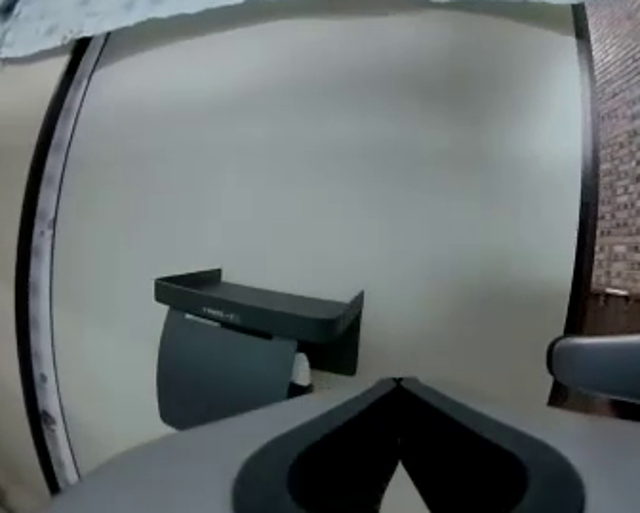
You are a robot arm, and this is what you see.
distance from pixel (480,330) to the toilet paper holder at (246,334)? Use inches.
8.6
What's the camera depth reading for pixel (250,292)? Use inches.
11.8
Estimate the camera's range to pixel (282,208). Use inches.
13.0
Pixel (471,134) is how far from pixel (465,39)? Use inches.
5.1
